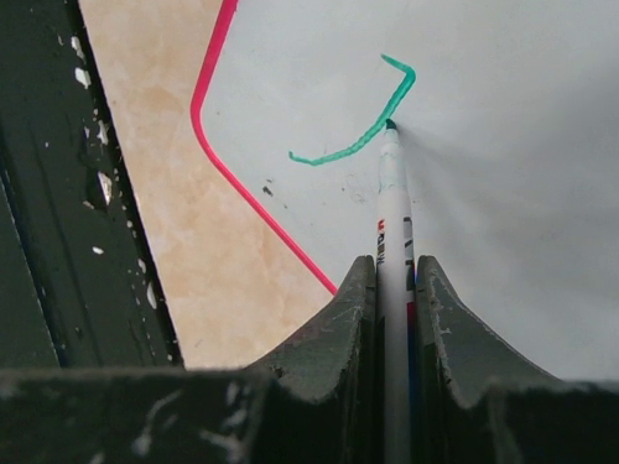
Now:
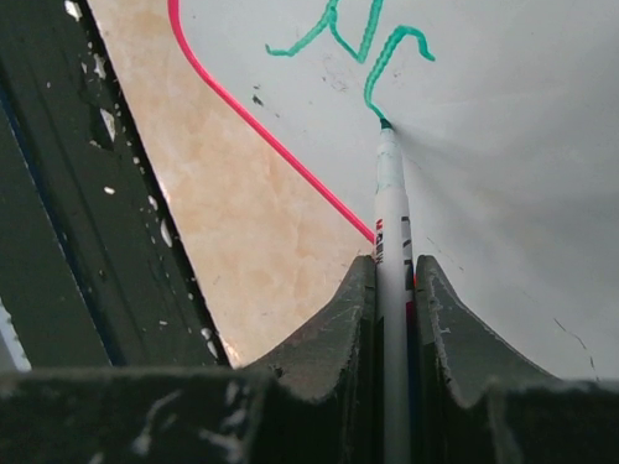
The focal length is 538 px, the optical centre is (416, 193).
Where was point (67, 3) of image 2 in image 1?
[77, 70]
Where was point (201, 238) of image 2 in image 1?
[187, 302]
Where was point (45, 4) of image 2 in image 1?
[54, 68]
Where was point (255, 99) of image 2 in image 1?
[265, 189]
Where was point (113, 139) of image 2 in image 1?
[108, 201]
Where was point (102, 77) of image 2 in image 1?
[104, 142]
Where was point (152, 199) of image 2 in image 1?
[142, 263]
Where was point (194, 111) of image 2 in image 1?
[194, 184]
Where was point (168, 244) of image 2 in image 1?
[153, 306]
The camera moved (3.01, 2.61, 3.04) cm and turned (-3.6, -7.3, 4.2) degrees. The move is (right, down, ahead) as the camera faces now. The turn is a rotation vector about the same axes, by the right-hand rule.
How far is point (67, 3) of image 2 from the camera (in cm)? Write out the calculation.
Match in image 1: (77, 70)
Lens distortion: small
With the camera's turn undone = (77, 70) rotated by (3.6, 7.3, -4.2) degrees = (153, 65)
Shift in x = 153 - 67 = 86 px
Pixels from centre = 153 - 416 = -263 px
Depth = (focal length * move right - pixels from centre * move ahead) / shift = (538 * 3.01 - (-263) * 3.04) / 86 = (1619.38 - (-799.52)) / 86 = 2418.9 / 86 = 28.1 cm
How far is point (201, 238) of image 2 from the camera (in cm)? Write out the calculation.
Match in image 1: (187, 302)
Lens distortion: small
With the camera's turn undone = (187, 302) rotated by (3.6, 7.3, -4.2) degrees = (273, 276)
Shift in x = 273 - 201 = 72 px
Pixels from centre = 273 - 416 = -143 px
Depth = (focal length * move right - pixels from centre * move ahead) / shift = (538 * 3.01 - (-143) * 3.04) / 72 = (1619.38 - (-434.72)) / 72 = 2054.1 / 72 = 28.5 cm
